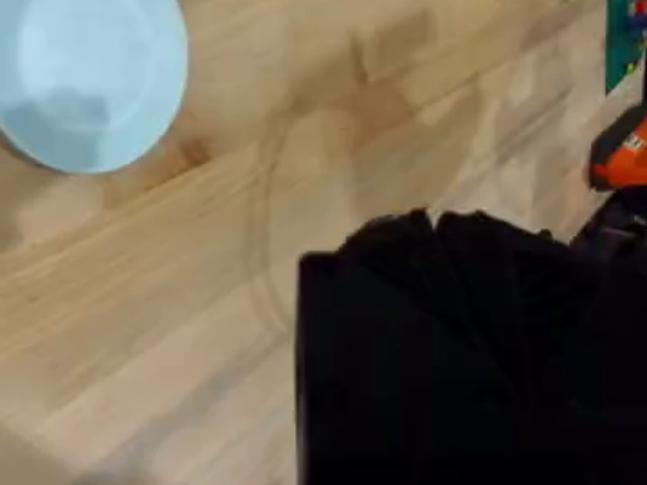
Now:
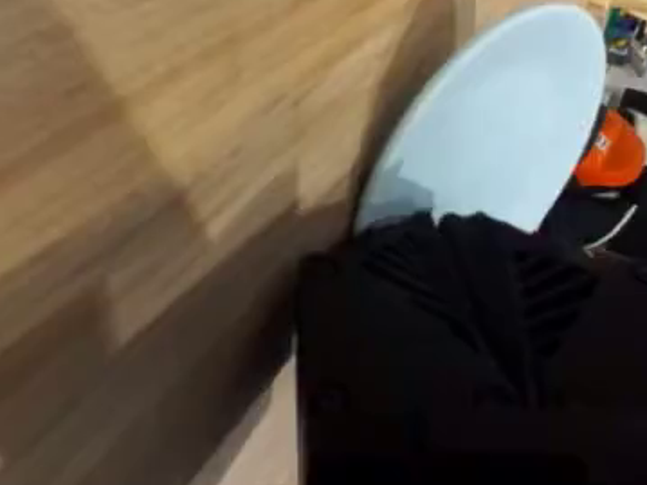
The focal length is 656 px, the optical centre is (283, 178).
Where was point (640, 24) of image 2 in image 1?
out of view
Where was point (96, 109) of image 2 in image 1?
out of view
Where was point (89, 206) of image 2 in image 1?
out of view
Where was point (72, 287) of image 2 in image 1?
out of view
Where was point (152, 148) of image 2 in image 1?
out of view
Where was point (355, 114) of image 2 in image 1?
out of view
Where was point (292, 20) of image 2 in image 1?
out of view
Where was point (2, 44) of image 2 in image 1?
out of view
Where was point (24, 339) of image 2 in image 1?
out of view
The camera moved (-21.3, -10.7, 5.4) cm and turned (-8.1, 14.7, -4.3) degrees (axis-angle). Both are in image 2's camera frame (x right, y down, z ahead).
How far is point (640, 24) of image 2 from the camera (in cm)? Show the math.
Same point in image 1: out of view, so can't triangulate
Estimated depth: about 93.7 cm
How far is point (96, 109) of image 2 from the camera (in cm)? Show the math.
Same point in image 1: out of view, so can't triangulate
Estimated depth: about 8.2 cm
